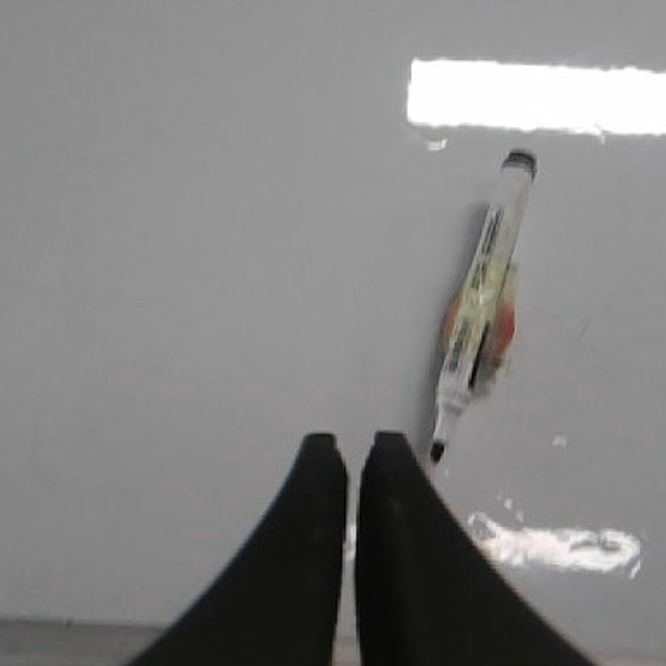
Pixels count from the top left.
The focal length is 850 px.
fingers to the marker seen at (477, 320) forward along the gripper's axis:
8.7 in
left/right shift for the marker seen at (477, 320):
2.1 in to the right
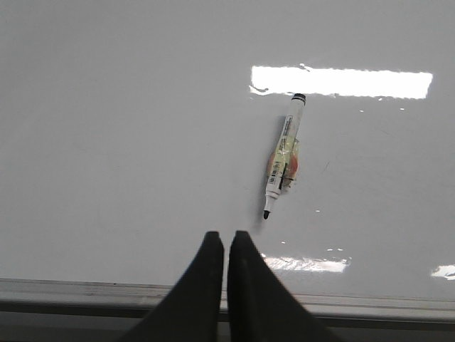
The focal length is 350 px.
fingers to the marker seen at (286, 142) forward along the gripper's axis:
9.3 in
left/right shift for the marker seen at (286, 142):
2.5 in to the right
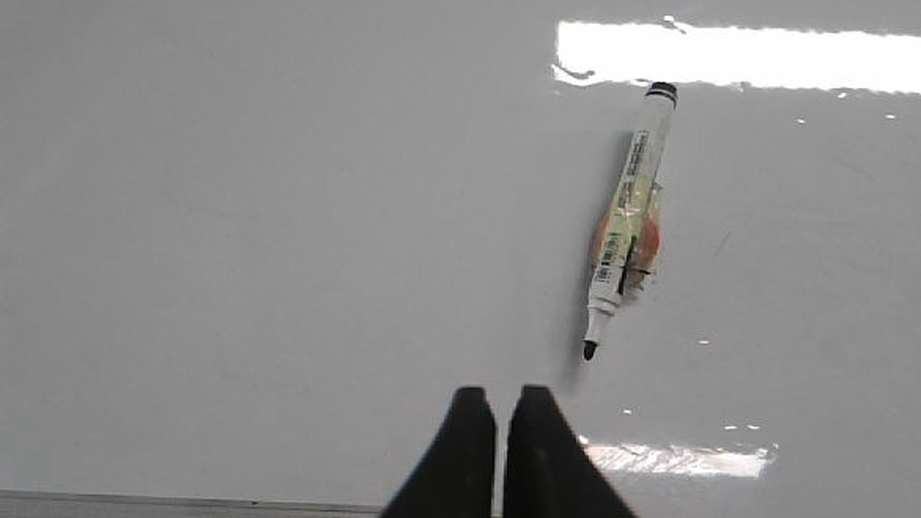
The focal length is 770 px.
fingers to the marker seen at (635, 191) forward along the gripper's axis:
9.3 in
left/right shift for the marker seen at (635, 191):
2.5 in to the right
